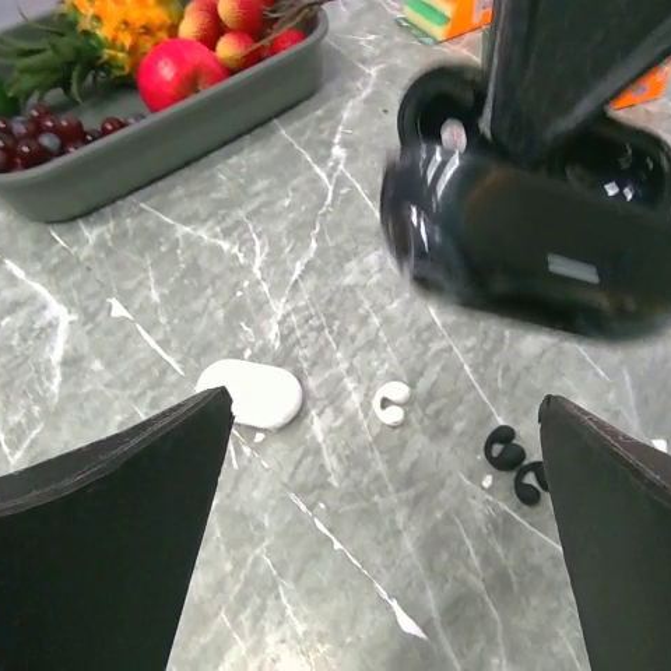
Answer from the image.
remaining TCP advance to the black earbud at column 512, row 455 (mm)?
About 69 mm

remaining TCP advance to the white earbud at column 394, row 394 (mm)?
About 109 mm

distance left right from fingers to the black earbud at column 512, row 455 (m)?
Right 0.066 m

